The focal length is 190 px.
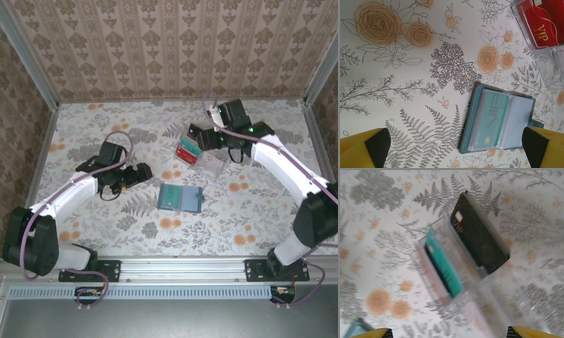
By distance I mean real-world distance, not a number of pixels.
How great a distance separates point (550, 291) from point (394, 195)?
31.7 cm

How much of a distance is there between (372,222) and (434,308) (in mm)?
198

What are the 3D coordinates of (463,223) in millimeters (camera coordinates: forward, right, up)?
(221, 13, 35)

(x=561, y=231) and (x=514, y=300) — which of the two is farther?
(x=561, y=231)

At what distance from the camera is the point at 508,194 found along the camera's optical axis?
1.075 feet

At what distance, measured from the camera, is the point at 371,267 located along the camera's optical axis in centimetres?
32.2

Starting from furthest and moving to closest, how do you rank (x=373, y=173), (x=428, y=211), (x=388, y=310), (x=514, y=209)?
(x=373, y=173)
(x=428, y=211)
(x=514, y=209)
(x=388, y=310)

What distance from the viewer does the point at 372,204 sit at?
0.36m

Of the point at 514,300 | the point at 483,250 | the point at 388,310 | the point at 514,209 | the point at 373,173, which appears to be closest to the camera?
the point at 483,250

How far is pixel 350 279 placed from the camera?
32.1 cm

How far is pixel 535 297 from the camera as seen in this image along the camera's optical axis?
0.893ft

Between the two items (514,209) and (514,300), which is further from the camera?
(514,209)

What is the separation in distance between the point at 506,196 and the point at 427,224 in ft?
0.47

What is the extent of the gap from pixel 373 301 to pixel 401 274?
64 millimetres

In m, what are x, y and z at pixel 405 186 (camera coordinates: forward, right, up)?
(0.363, -0.089, 0.129)

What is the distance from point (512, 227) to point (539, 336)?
254 millimetres

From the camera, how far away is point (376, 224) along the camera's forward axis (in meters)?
0.35

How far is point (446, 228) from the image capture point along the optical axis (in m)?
0.25

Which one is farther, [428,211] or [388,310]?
[428,211]

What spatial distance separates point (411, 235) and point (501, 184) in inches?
7.21

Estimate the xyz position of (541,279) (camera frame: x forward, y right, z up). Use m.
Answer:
(0.279, 0.134, -0.038)

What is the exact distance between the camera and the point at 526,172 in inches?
13.22

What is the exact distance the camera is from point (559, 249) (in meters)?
0.29
